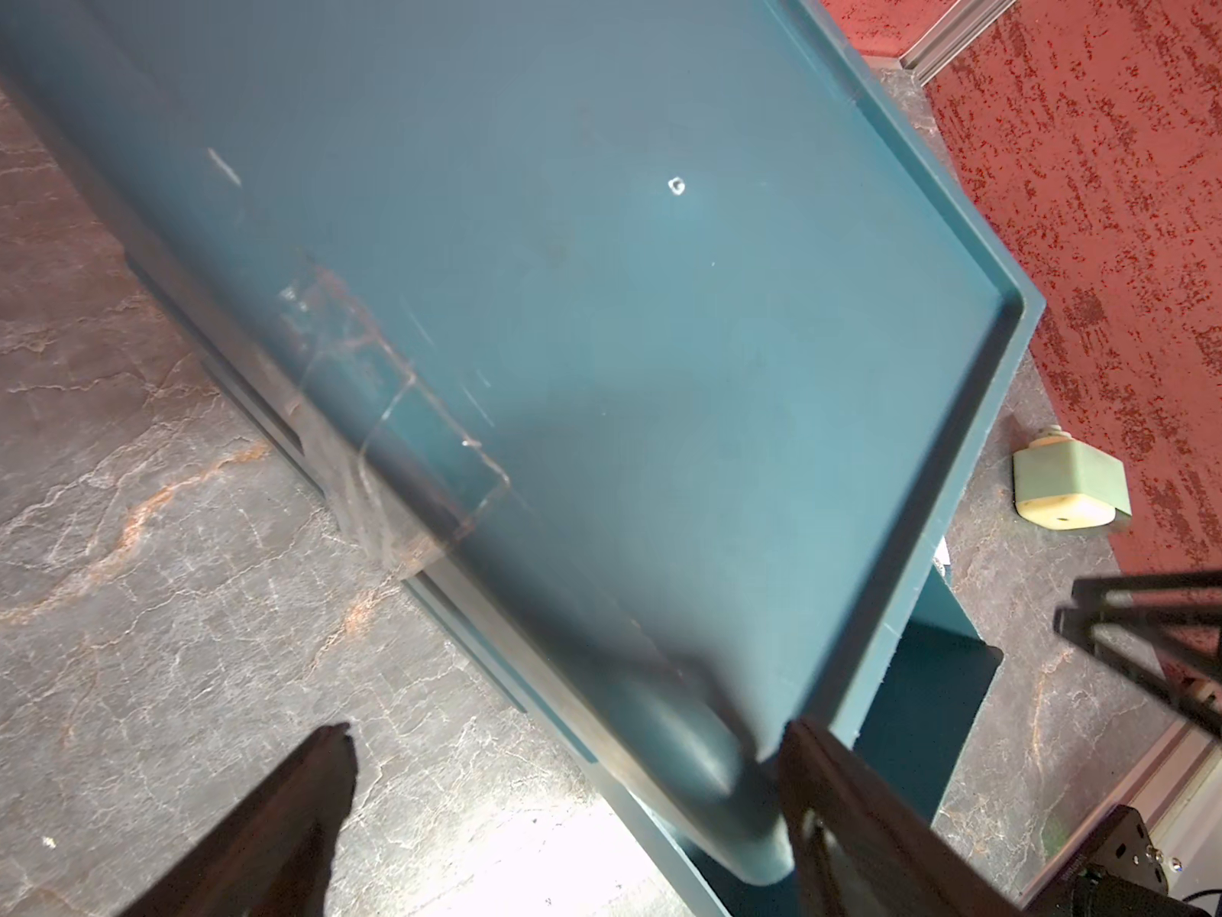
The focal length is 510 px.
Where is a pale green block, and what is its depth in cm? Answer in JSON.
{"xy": [1068, 484], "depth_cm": 46.4}
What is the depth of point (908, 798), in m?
0.234
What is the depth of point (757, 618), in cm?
11.0
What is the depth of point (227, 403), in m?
0.280
